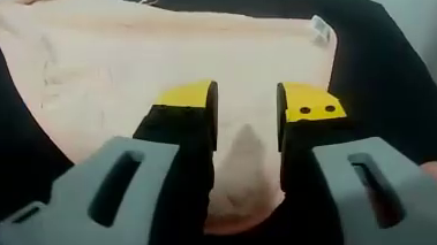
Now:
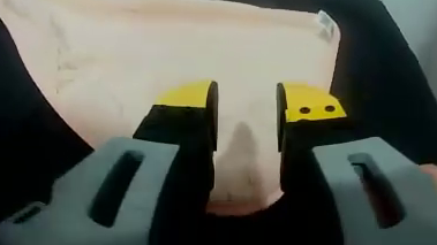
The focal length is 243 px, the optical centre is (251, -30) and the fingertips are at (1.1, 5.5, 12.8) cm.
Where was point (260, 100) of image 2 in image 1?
[256, 107]
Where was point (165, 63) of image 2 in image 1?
[155, 77]
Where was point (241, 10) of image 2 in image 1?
[234, 21]
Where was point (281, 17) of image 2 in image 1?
[275, 26]
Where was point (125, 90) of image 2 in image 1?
[117, 104]
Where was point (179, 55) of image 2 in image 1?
[170, 68]
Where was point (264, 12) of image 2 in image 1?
[258, 21]
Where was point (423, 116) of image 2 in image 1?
[429, 115]
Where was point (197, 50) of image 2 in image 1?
[188, 62]
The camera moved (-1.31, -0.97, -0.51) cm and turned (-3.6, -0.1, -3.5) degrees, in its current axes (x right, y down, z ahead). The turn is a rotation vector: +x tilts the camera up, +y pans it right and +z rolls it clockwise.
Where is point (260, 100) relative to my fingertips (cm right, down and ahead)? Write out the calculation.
Match in image 1: (256, 107)
Lens distortion: too large to triangulate
Depth by eye ~ 19.3 cm
Right of the camera ~ 0.7 cm
Down from the camera ~ 11.5 cm
Offset = (right, down, depth) - fingertips = (0.7, 11.5, 19.3) - (1.1, 5.5, 12.8) = (-0.4, 6.0, 6.5) cm
Between the fingers? no
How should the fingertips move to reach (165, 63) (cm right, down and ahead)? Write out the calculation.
Match in image 1: (155, 77)
Lens distortion: too large to triangulate
Depth by eye ~ 23.0 cm
Right of the camera ~ -9.0 cm
Down from the camera ~ 9.8 cm
Offset = (right, down, depth) - fingertips = (-9.0, 9.8, 23.0) - (1.1, 5.5, 12.8) = (-10.1, 4.3, 10.2) cm
Between the fingers? no
